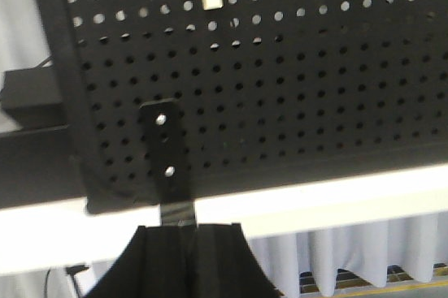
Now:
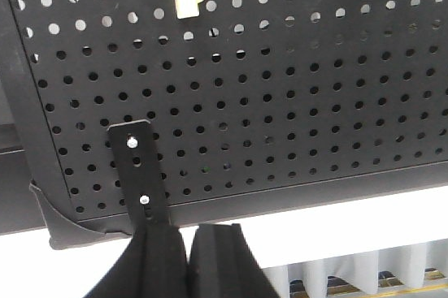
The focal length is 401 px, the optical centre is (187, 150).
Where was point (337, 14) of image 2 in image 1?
[342, 7]
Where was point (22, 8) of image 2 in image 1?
[73, 1]
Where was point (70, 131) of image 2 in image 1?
[108, 108]
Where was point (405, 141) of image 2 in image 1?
[403, 122]
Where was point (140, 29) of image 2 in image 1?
[171, 19]
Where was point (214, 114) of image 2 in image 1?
[233, 95]
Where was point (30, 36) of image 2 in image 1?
[78, 24]
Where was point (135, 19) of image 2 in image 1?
[167, 11]
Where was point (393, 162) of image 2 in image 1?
[393, 142]
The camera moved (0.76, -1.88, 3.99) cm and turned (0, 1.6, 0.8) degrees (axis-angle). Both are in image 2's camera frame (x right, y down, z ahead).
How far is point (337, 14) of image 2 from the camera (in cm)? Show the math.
Same point in image 1: (342, 7)
Lens distortion: small
Without the rotation = (342, 7) rotated by (0, -1.6, -0.8) degrees = (327, 6)
Disparity in x = 327 - 337 = -10 px
Pixels from centre = 327 - 187 = 140 px
Depth = (focal length · move right - pixels from centre · move ahead) / disparity = (401 · 0.76 - 140 · 3.99) / (-10) = (304.76 - 558.6) / (-10) = -253.84 / (-10) = 25.4 cm
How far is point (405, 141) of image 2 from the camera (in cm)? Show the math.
Same point in image 1: (403, 122)
Lens distortion: small
Without the rotation = (403, 122) rotated by (0, -1.6, -0.8) degrees = (388, 120)
Disparity in y = 120 - 141 = -21 px
Pixels from centre = 120 - 150 = -30 px
Depth = (focal length · move down - pixels from centre · move ahead) / disparity = (401 · (-1.88) - (-30) · 3.99) / (-21) = (-753.88 - (-119.7)) / (-21) = -634.18 / (-21) = 30.2 cm
